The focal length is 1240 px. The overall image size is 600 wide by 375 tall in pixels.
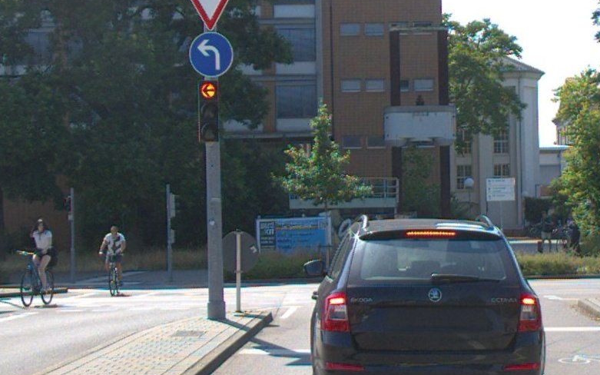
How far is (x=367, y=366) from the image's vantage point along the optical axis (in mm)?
8393

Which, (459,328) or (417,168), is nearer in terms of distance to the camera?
(459,328)

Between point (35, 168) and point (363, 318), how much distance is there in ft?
159

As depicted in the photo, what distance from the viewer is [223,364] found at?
1279cm

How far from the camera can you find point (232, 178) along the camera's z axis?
57.2m

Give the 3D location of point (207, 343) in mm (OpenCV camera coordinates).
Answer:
(-1028, 1657, 13974)

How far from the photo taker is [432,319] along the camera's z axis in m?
8.48

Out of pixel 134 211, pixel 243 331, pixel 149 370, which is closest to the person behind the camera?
pixel 149 370

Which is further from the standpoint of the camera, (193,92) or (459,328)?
(193,92)

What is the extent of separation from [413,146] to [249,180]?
1121 cm

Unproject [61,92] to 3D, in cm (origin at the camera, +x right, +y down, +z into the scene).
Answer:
(-1048, -398, 5605)

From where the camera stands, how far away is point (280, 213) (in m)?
62.9

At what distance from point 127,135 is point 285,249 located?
8660mm

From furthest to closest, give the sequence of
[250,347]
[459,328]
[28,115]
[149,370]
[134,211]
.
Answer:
[134,211]
[28,115]
[250,347]
[149,370]
[459,328]

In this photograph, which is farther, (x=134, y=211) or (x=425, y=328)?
(x=134, y=211)

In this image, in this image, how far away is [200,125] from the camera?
2222 inches

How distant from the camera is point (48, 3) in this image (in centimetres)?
6038

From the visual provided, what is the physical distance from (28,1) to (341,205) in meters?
15.8

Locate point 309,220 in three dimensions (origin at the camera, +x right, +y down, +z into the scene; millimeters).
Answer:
(442, 1403, 54678)

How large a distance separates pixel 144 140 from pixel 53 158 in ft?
13.1

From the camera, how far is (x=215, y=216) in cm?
6304

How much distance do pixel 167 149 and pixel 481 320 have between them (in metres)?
49.0

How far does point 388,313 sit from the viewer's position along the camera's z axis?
27.5 ft
